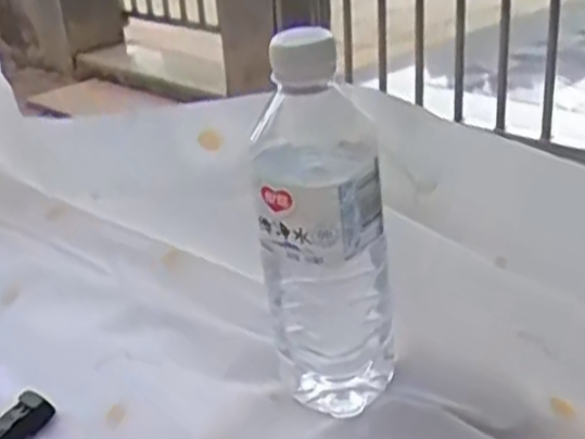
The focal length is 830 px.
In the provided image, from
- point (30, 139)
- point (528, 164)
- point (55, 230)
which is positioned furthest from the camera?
point (55, 230)

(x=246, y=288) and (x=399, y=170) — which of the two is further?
(x=246, y=288)

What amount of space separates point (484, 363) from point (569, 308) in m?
0.093

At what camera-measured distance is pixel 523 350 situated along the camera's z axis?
0.408 m

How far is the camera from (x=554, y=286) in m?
0.357

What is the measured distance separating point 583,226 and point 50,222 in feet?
1.571

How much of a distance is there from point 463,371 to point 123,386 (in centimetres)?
19.9

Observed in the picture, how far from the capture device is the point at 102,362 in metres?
0.511

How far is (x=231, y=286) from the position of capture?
1.849 ft

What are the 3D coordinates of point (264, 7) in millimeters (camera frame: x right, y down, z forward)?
(-81, -607, 2363)

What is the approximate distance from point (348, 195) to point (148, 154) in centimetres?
16.0

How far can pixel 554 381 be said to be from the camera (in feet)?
1.324

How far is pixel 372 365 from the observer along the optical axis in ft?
1.625

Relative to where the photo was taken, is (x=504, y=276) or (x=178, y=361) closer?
(x=504, y=276)

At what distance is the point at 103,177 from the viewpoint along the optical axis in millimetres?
537

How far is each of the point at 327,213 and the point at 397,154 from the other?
0.049 metres

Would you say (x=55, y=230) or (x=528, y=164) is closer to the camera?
(x=528, y=164)

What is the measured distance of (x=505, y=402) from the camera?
0.446 m

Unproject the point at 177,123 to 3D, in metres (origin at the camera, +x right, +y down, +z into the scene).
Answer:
(-0.068, -0.056, 0.486)

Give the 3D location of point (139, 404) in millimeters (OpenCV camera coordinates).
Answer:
(-87, 105, 471)

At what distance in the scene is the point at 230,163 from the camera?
0.482m

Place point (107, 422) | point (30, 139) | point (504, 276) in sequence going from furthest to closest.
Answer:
1. point (30, 139)
2. point (107, 422)
3. point (504, 276)

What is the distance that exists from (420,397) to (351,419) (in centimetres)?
4.1
